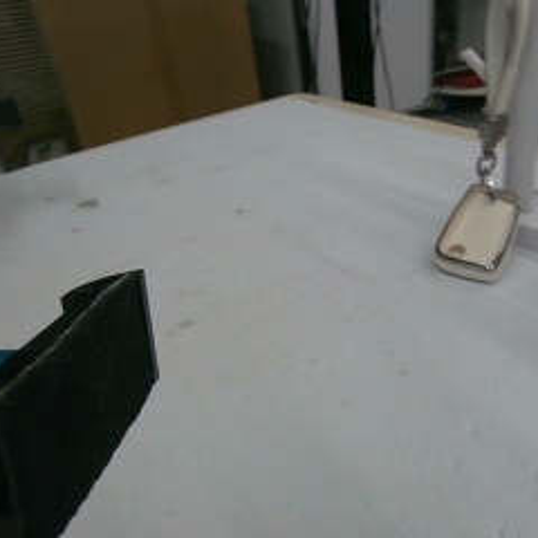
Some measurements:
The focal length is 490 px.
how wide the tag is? Approximately 0.04 meters.
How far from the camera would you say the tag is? Approximately 0.30 meters.
